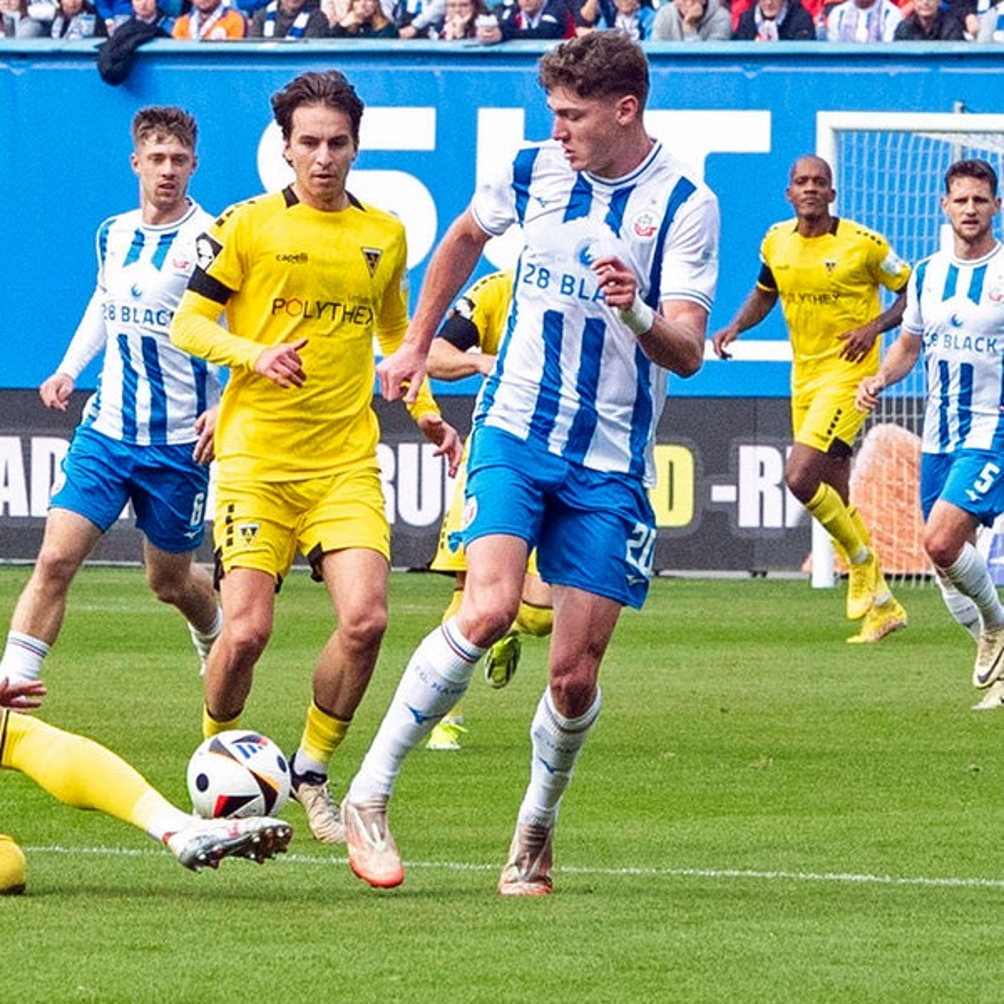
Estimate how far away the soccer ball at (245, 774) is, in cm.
780.9
